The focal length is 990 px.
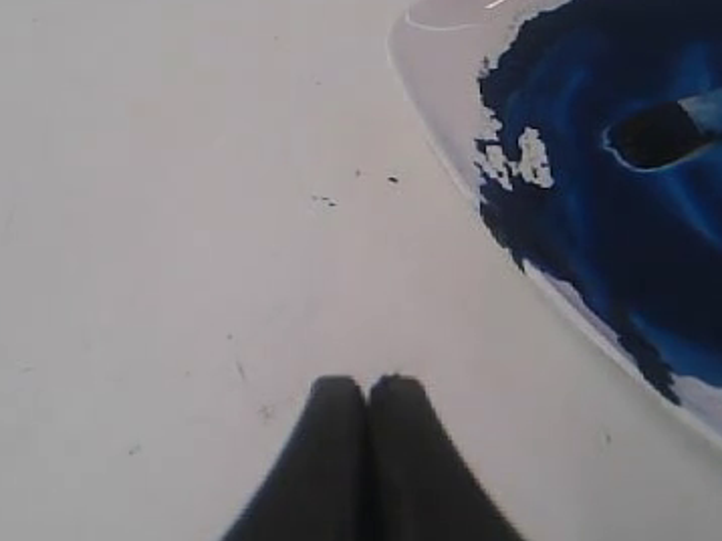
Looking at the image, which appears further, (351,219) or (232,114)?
(232,114)

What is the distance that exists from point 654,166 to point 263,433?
15.0 centimetres

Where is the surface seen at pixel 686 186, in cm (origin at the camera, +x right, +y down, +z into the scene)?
(10.2, -2.6, 31.1)

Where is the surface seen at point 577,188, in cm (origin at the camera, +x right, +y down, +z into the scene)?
(6.9, -2.6, 31.5)

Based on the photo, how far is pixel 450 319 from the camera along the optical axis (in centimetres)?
29.0

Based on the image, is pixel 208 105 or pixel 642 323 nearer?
pixel 642 323

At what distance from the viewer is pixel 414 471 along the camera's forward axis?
94 millimetres

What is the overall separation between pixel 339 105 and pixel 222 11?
3.22 inches

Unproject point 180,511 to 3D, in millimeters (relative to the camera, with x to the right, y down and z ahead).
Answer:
(-46, 61, 260)

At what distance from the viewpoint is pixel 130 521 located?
0.260 m

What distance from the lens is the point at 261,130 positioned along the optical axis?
350 millimetres

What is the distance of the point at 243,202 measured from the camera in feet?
1.073

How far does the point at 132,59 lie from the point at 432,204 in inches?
5.64

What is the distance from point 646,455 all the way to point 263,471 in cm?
9.8

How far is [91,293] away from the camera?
30.7 cm

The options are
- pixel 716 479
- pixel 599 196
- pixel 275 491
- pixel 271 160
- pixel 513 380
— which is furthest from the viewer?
pixel 271 160

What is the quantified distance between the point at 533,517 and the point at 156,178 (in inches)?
6.67

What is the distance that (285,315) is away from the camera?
0.970 feet

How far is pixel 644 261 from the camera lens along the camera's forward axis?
29.4 centimetres

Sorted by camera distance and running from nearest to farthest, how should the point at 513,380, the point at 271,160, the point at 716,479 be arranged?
the point at 716,479, the point at 513,380, the point at 271,160

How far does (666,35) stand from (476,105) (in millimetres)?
79

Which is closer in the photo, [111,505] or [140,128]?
[111,505]

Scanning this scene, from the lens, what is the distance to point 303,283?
303mm
